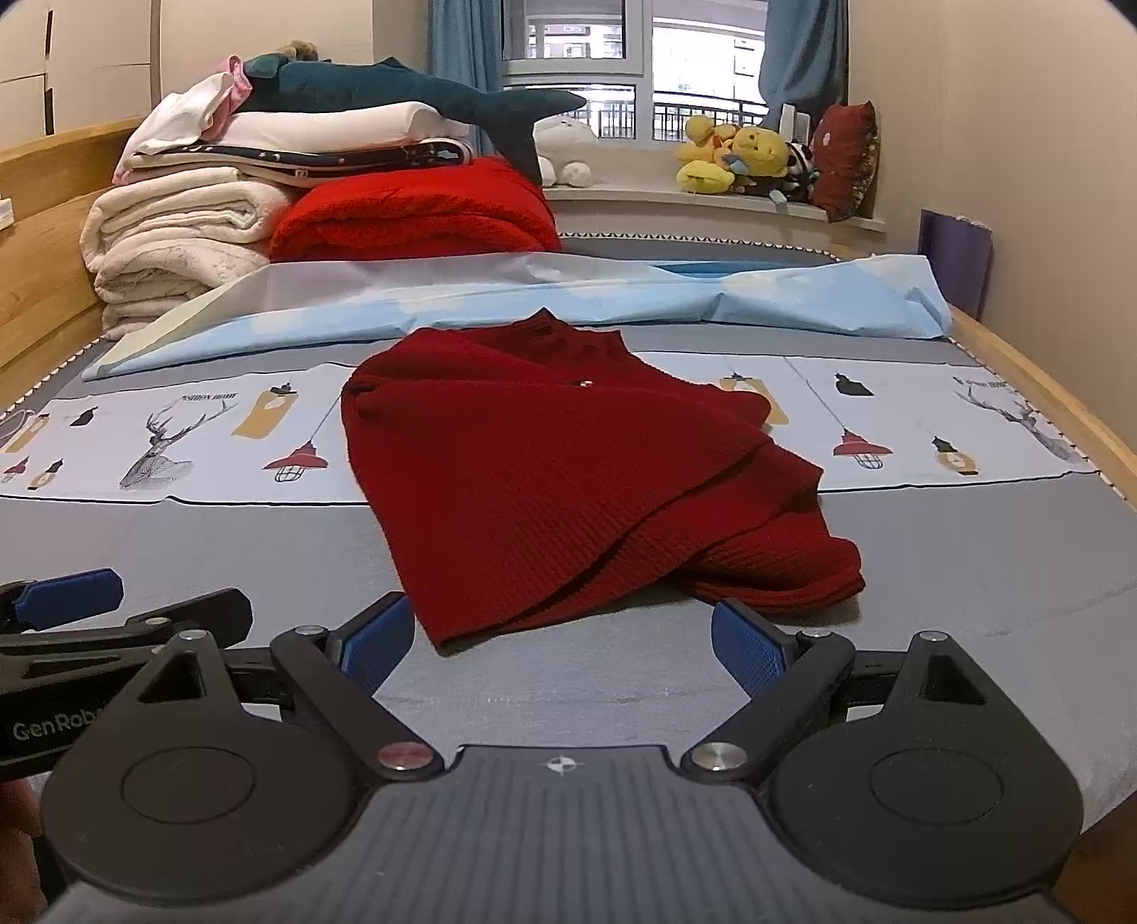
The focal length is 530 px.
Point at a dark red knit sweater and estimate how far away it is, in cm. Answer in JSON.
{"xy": [562, 470], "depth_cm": 42.1}
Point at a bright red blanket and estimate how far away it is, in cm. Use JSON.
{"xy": [420, 214], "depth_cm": 85.7}
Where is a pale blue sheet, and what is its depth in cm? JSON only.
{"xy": [818, 299], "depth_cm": 86.3}
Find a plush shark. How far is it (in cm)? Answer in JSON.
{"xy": [399, 89], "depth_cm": 90.5}
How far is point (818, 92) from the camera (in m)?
1.460
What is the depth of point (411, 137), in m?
0.873
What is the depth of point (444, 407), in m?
0.510
